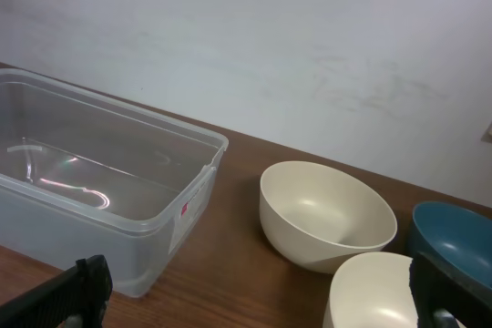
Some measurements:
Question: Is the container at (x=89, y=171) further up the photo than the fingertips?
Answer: yes

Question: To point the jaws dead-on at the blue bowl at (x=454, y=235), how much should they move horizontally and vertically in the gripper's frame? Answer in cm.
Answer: right: 29.2 centimetres, then down: 20.2 centimetres

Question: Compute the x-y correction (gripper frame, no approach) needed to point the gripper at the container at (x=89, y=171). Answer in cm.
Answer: left: 22.2 centimetres, then down: 10.4 centimetres

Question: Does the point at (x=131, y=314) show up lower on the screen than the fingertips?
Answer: yes

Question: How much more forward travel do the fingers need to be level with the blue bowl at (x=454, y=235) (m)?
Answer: 0.275 metres

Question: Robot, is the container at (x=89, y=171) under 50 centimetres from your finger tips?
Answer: yes

